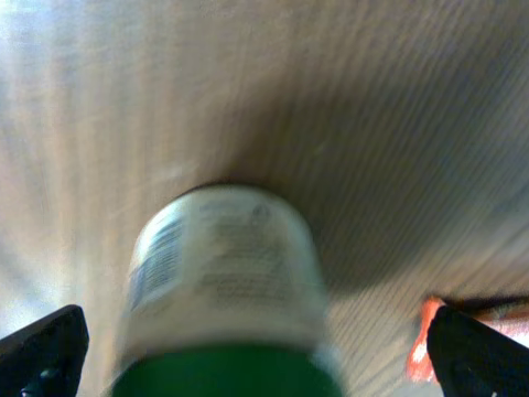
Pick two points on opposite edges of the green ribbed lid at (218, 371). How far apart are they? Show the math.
Physical size ≈ 4.6 cm
Endpoints: (126, 371), (324, 371)
Size in the image = 324 − 126 = 198 px
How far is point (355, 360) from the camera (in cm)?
23.8
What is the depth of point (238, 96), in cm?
11.1
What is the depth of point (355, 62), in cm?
10.7
